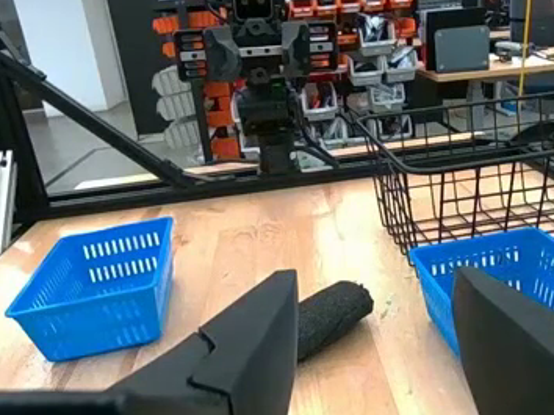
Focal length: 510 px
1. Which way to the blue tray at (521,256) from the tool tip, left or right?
right
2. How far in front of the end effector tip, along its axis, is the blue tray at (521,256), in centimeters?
27.2 cm
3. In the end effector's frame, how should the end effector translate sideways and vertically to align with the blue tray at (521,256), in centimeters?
14.9 cm right, then 13.1 cm down
